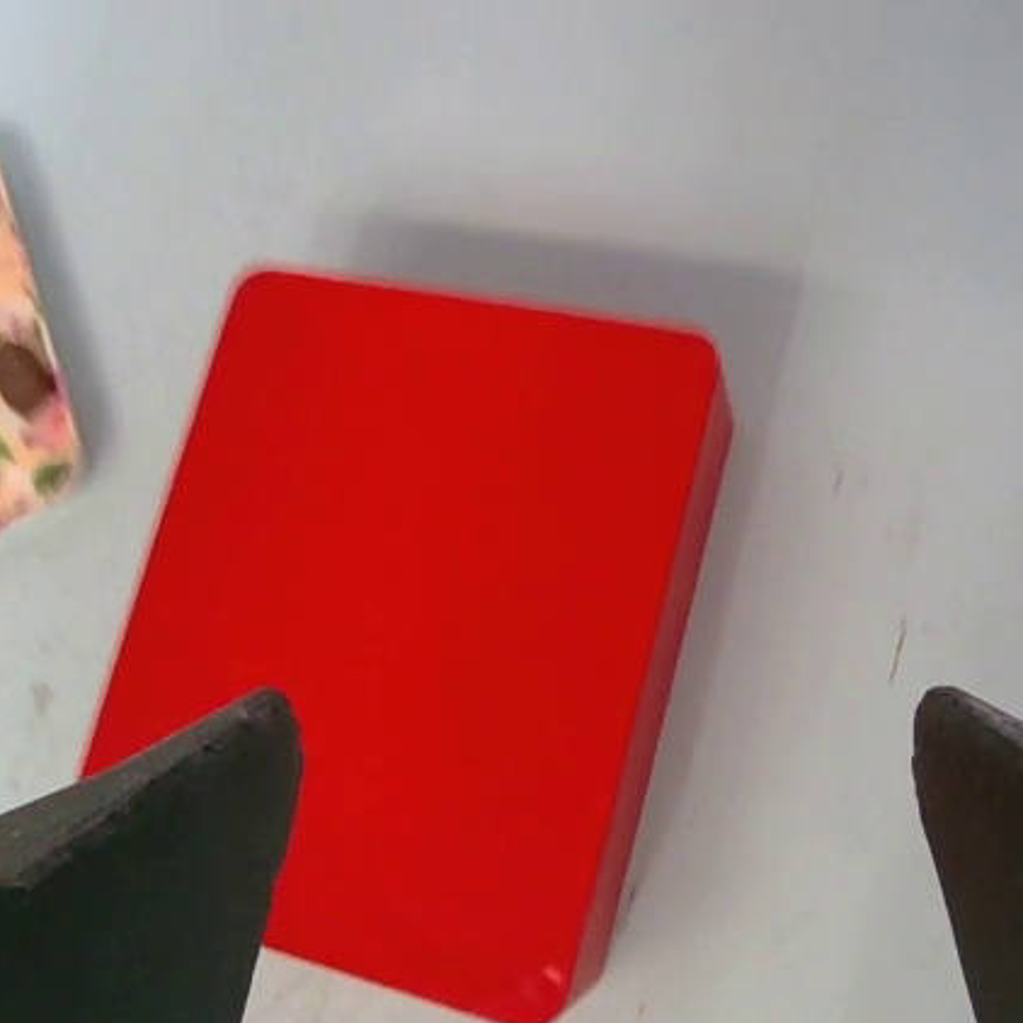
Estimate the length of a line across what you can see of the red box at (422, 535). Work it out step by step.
Real size ≈ 23.8 cm
Edges: (320, 961), (479, 301)
Size in the image = sqrt((479 - 320)^2 + (961 - 301)^2) = 679 px
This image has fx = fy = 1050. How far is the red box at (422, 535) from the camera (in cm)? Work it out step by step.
Depth = focal length * real size / size in the image = 1050 * 23.8 / 679 = 36.8 cm
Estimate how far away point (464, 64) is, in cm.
48.7
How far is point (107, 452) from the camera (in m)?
0.484
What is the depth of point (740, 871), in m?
0.395
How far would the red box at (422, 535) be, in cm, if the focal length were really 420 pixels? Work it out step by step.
Depth = focal length * real size / size in the image = 420 * 23.8 / 679 = 14.7 cm
